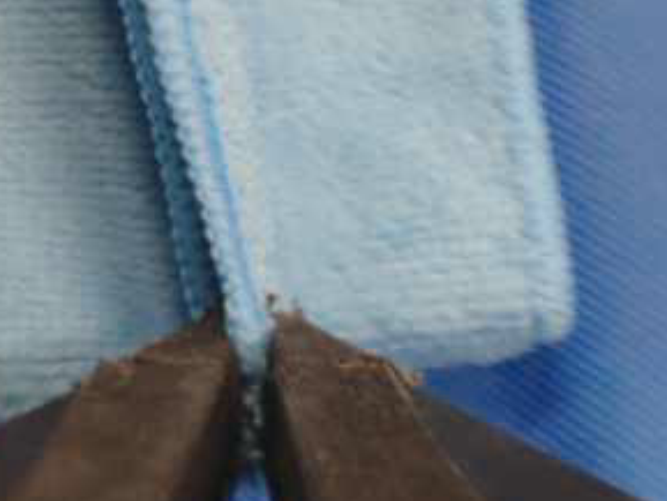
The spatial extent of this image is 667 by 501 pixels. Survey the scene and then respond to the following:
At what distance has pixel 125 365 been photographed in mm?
136

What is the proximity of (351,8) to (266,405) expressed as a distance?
5.2cm

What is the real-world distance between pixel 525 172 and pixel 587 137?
17 millimetres

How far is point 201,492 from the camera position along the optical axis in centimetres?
12.4

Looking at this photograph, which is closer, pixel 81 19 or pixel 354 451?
pixel 354 451

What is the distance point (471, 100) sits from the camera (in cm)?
17.4

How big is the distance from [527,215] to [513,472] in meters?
0.07

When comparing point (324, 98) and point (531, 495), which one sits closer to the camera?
point (531, 495)

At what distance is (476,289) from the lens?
167 millimetres

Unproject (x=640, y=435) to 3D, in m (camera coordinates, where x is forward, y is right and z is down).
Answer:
(0.177, 0.037, 0.022)

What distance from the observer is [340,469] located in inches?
4.22

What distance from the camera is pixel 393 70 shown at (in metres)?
0.17

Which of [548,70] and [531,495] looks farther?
[548,70]

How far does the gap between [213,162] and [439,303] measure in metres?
0.04

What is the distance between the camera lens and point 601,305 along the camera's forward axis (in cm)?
18.1

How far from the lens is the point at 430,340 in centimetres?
16.6

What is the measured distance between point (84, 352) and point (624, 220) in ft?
0.23

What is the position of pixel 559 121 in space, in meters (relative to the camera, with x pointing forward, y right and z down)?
(0.186, 0.028, -0.016)

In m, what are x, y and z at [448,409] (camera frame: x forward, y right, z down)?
(0.127, 0.010, 0.014)

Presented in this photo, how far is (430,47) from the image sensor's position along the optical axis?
0.17 metres

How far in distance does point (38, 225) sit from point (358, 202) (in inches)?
1.43
